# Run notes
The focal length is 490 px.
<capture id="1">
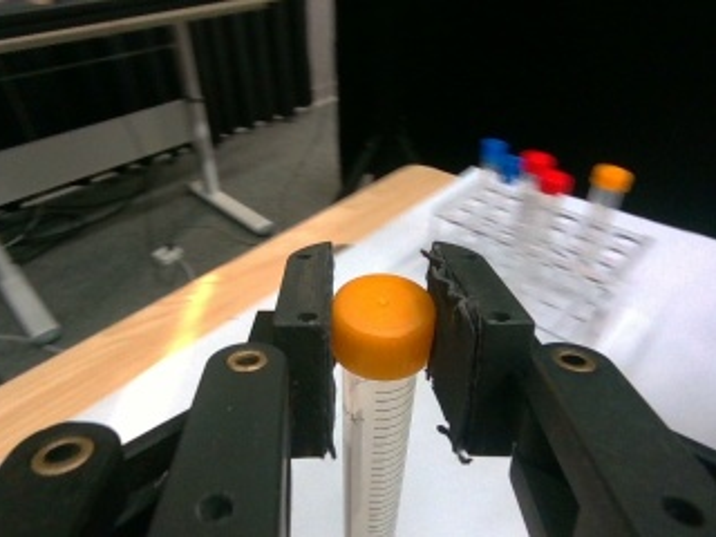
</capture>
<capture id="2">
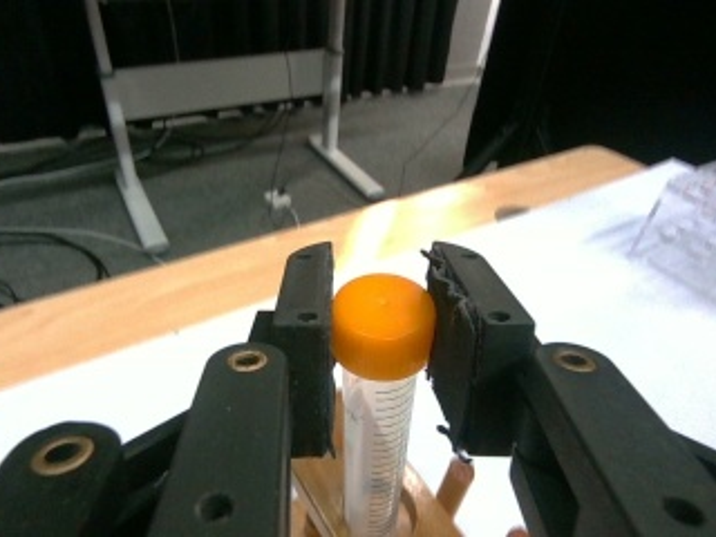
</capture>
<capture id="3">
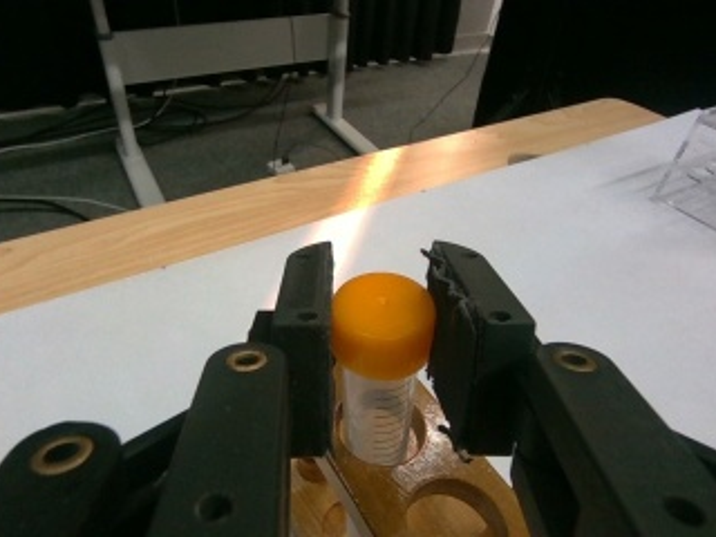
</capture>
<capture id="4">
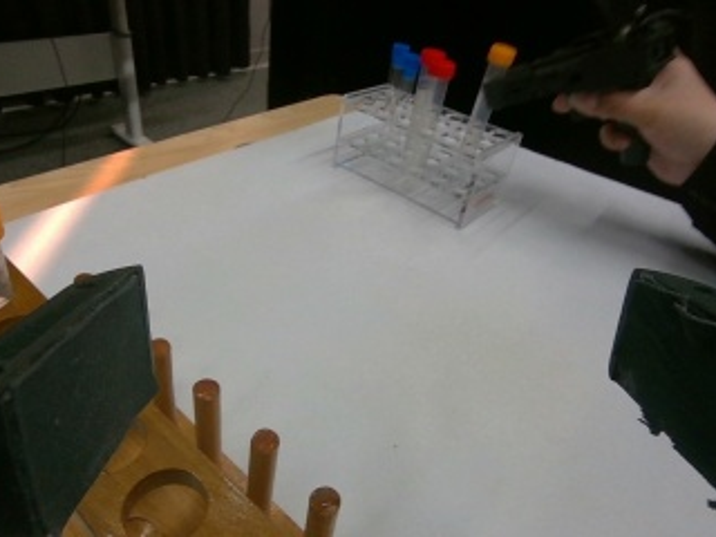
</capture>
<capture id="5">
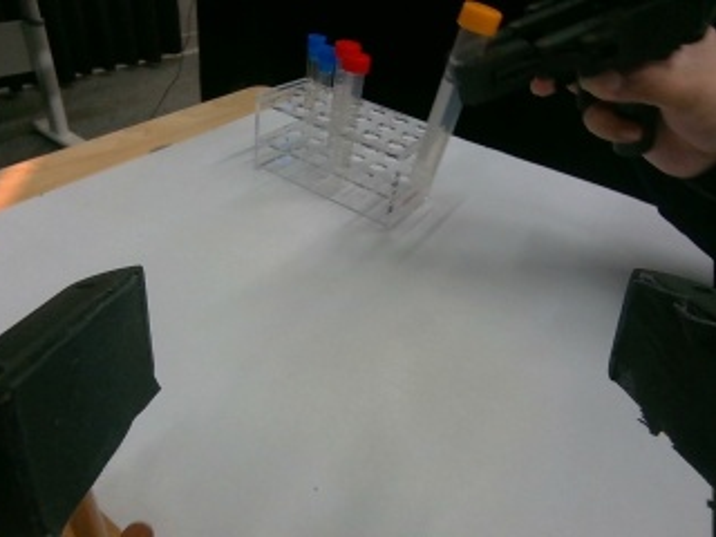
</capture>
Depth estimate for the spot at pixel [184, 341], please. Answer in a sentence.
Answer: It's roughly 0.294 m from the lens.
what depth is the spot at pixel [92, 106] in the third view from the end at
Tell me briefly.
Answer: Approximately 1.837 m.
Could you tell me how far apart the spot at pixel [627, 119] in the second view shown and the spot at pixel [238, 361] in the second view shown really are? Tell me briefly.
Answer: 1.323 m
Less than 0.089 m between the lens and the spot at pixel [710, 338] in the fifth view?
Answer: Yep.
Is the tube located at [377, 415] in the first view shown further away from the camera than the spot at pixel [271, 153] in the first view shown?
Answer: Nope.
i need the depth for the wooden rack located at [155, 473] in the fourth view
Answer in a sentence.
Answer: I'd estimate 0.140 m.
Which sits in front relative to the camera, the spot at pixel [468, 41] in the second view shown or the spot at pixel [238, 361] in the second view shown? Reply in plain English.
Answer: Looks like the spot at pixel [238, 361] in the second view shown.
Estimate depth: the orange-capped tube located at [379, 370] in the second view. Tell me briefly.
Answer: Estimated at 0.091 m.
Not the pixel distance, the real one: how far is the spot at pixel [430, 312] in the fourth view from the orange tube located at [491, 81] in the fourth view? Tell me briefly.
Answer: Best guess: 0.219 m.
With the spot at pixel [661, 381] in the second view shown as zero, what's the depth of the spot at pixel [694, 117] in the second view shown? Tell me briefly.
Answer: 0.699 m.
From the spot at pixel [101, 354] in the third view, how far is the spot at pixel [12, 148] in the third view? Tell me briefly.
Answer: approx 1.742 m
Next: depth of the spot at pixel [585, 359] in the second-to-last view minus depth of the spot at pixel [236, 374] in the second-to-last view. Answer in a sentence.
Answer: The spot at pixel [585, 359] in the second-to-last view is 0.055 m farther back.
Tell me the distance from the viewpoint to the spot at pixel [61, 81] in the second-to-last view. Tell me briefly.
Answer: 1.556 m.
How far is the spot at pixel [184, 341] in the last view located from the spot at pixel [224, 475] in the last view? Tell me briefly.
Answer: Straight line: 0.092 m.
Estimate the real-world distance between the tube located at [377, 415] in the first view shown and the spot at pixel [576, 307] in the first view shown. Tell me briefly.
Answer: Looks like 0.363 m.
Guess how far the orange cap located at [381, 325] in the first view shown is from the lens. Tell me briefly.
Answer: Approximately 0.091 m.
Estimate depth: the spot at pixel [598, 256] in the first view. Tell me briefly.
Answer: About 0.374 m.
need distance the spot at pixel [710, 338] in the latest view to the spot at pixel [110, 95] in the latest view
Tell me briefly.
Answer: Roughly 2.441 m in a straight line.
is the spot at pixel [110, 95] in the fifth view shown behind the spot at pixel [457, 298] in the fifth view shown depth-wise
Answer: Yep.
